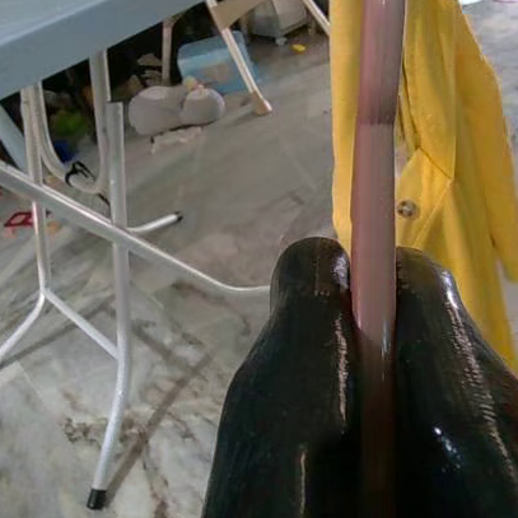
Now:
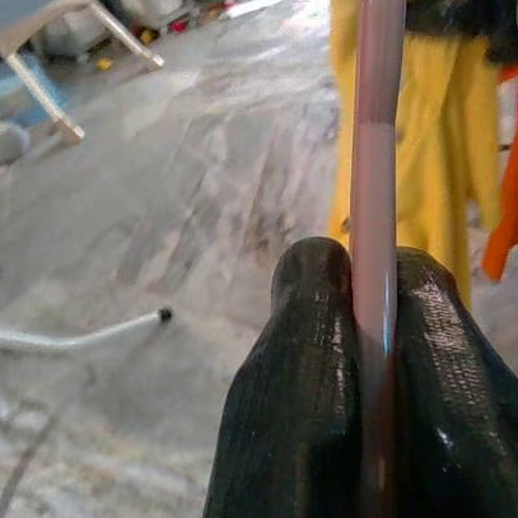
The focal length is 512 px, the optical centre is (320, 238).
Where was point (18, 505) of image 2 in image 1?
[168, 424]
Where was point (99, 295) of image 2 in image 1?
[264, 255]
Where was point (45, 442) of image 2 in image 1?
[197, 375]
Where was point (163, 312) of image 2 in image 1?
hidden
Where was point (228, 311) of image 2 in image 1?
hidden
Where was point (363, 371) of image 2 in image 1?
on the gripper
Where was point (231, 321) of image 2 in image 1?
hidden
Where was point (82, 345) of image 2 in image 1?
[245, 294]
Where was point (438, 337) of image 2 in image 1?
on the gripper
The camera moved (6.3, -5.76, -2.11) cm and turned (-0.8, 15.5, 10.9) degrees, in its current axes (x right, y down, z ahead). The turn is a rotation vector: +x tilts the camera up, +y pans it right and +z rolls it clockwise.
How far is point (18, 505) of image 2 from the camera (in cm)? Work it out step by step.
Match in image 1: (168, 424)
Lens distortion: small
With the camera's turn undone = (168, 424) rotated by (0.8, -15.5, -10.9) degrees = (46, 480)
Disparity in x = 46 - 18 = 28 px
Pixels from centre = 46 - 320 = -274 px
Depth = (focal length * move right - pixels from centre * move ahead) / disparity = (512 * 6.3 - (-274) * (-2.11)) / 28 = (3225.6 - 578.14) / 28 = 2647.46 / 28 = 94.6 cm
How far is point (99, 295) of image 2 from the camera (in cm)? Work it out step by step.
Match in image 1: (264, 255)
Lens distortion: small
With the camera's turn undone = (264, 255) rotated by (0.8, -15.5, -10.9) degrees = (121, 274)
Disparity in x = 121 - 99 = 22 px
Pixels from centre = 121 - 320 = -199 px
Depth = (focal length * move right - pixels from centre * move ahead) / disparity = (512 * 6.3 - (-199) * (-2.11)) / 22 = (3225.6 - 419.89) / 22 = 2805.71 / 22 = 127.5 cm
